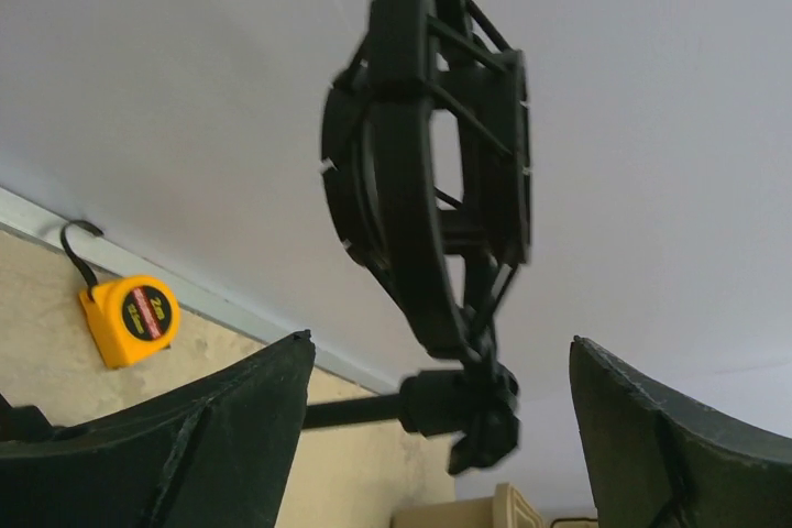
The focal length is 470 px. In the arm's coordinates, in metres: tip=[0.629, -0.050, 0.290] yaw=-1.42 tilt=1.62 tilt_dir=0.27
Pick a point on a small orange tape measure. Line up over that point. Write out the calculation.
Small orange tape measure: pixel (131, 319)
Where the gripper would land: left of the image
Offset right in the image: about 0.037 m
Offset up in the image: about 0.122 m
Image right, in the arm's axes = (cos(yaw), sin(yaw)) = (cos(-1.42), sin(-1.42)) = (0.150, -0.989)
Image up, in the arm's axes = (-sin(yaw), cos(yaw)) = (0.989, 0.150)
Move = offset right * image right + offset up * image up = 0.037 * (0.150, -0.989) + 0.122 * (0.989, 0.150) = (0.126, -0.018) m
New position = tip + move = (0.629, -0.050) + (0.126, -0.018) = (0.755, -0.068) m
Length of the move = sqrt(0.126^2 + (-0.018)^2) = 0.127 m
Already lined up (within 0.02 m)? 0.127 >= 0.02, so no
